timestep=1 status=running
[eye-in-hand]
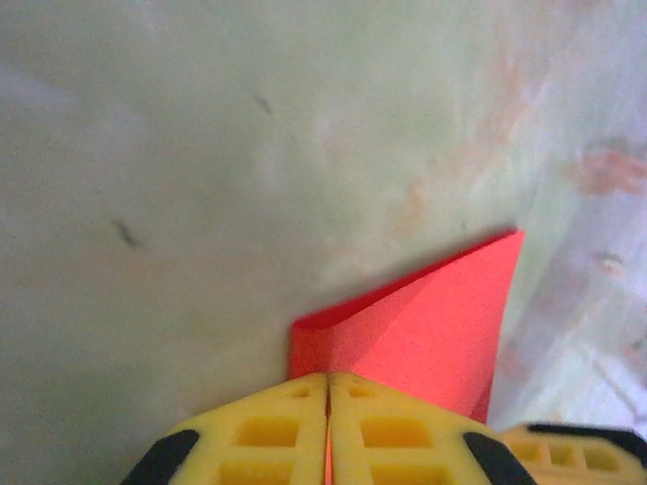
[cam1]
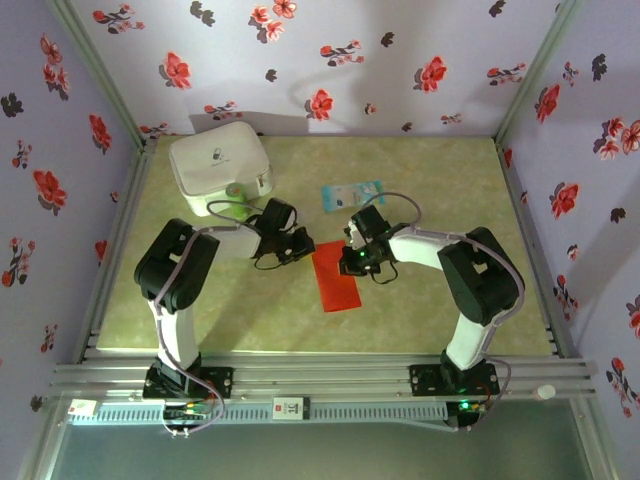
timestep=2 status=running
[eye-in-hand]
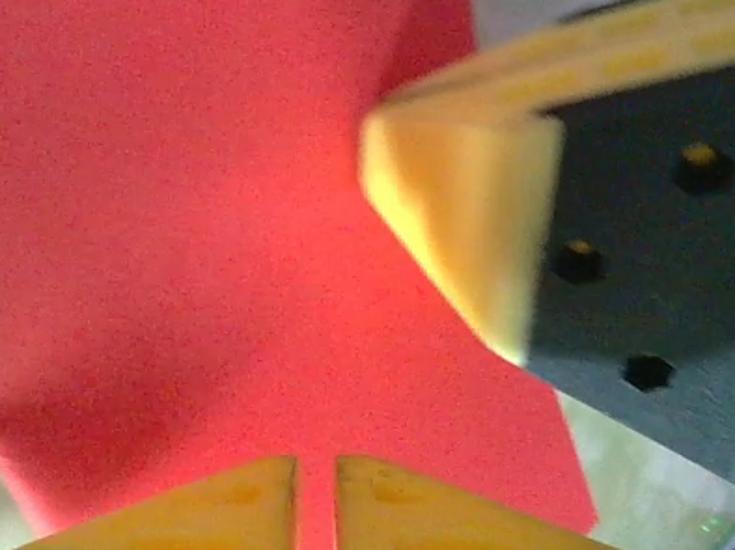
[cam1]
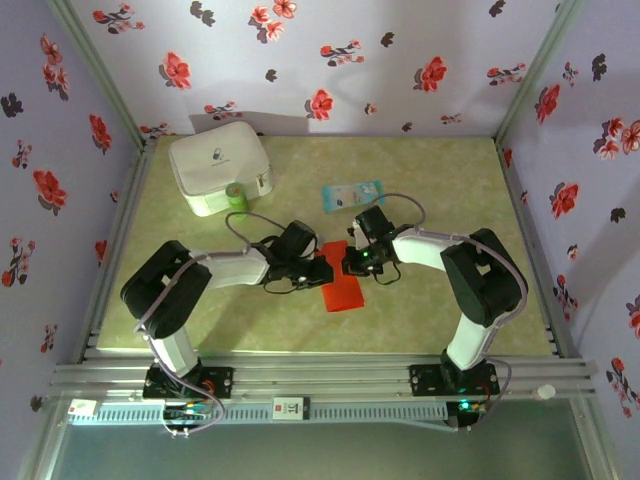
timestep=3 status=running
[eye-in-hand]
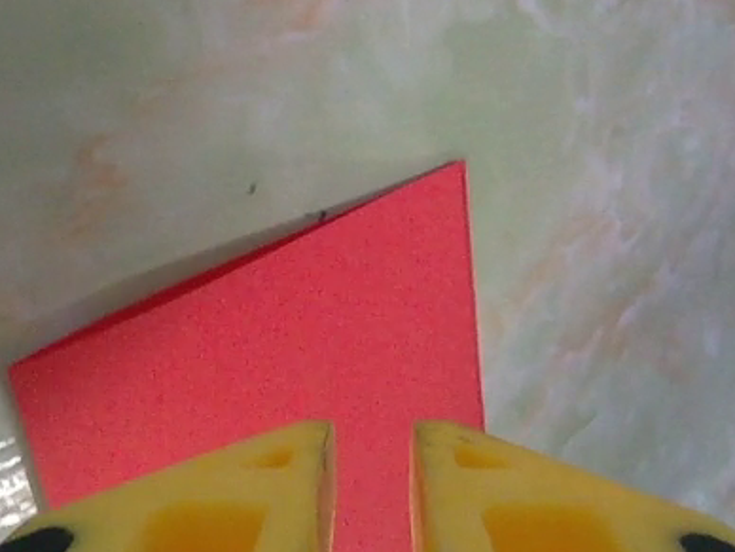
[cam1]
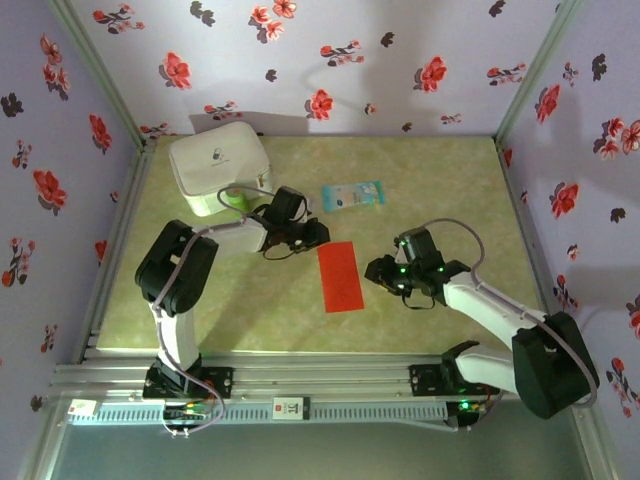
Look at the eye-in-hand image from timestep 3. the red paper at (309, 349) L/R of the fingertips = Left
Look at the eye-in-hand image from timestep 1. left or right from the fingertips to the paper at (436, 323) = Right
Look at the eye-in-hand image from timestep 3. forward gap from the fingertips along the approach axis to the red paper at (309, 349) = 3.7 cm
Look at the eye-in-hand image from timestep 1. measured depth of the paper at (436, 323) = 12.1 cm
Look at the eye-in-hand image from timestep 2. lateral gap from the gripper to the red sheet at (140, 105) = Left: 2.3 cm
